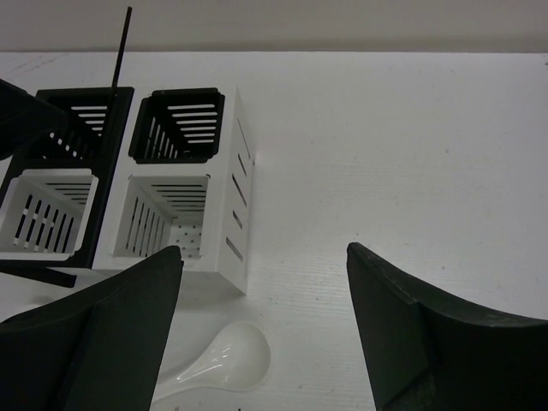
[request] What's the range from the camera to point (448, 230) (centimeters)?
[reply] 39.5 centimetres
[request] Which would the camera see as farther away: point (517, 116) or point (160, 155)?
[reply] Point (517, 116)
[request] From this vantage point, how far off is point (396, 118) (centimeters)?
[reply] 45.9 centimetres
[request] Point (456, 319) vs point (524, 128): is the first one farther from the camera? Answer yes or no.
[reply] No
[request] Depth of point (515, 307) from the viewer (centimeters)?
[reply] 35.9 centimetres
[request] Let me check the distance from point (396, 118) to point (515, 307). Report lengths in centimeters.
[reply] 26.6 centimetres
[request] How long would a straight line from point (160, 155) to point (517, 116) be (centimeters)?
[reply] 46.1 centimetres
